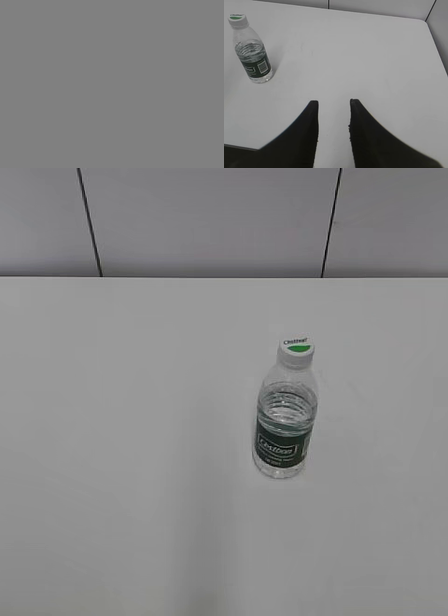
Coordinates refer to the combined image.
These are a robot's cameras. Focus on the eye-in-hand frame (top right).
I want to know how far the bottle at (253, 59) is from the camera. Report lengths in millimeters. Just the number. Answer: 365
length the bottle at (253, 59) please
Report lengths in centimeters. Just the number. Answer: 16.3
